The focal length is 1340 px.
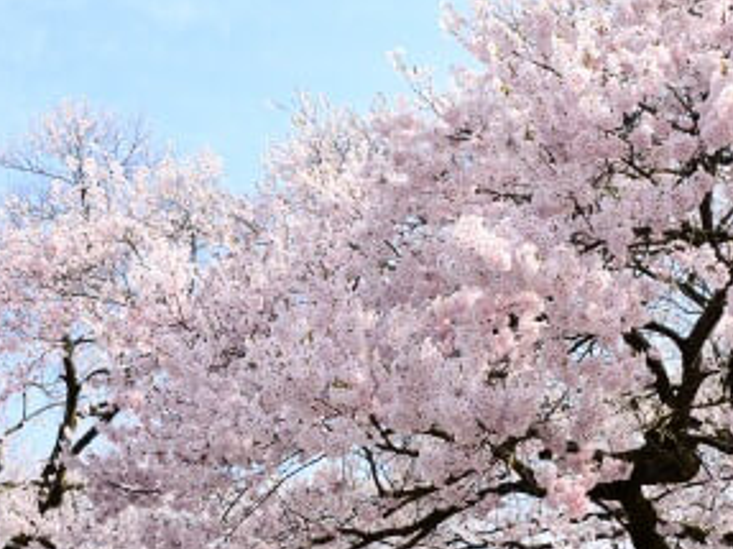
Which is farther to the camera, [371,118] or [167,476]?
[371,118]

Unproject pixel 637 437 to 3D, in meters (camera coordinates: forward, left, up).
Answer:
(9.79, -1.97, -1.18)

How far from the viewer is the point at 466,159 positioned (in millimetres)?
9206

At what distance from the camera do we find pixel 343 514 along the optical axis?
382 inches

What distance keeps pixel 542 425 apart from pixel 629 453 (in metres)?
0.75

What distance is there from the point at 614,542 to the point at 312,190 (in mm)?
6723

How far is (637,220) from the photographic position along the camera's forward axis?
7736mm

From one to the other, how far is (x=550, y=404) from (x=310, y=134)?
10.9 meters

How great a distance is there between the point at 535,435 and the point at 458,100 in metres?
2.45

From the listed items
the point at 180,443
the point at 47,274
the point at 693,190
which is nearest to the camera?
the point at 693,190

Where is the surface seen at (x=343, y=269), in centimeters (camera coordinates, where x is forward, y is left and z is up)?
(970, 17, 4)

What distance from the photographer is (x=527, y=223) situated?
766 cm

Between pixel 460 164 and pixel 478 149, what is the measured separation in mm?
350

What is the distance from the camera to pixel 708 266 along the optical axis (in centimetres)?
766

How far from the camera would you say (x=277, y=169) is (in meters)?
18.9

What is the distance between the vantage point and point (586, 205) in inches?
319

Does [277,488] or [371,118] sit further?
[371,118]

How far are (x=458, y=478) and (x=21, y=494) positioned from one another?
27.6 feet

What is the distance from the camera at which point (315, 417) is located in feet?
25.8

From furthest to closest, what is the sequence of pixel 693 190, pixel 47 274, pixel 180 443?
1. pixel 47 274
2. pixel 180 443
3. pixel 693 190

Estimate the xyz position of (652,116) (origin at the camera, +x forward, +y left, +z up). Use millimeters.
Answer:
(8008, -1725, 954)

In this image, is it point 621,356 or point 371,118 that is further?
point 371,118

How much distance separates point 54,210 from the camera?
752 inches
